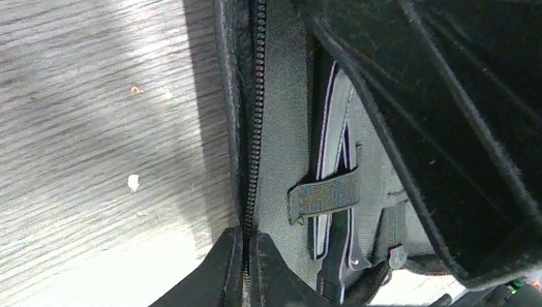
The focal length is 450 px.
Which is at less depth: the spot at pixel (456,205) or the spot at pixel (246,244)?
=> the spot at pixel (456,205)
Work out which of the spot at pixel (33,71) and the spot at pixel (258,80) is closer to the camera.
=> the spot at pixel (33,71)
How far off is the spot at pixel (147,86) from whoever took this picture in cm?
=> approx. 12.8 cm
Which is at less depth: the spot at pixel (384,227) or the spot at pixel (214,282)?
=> the spot at pixel (214,282)
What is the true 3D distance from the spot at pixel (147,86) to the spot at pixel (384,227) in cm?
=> approx. 11.7 cm
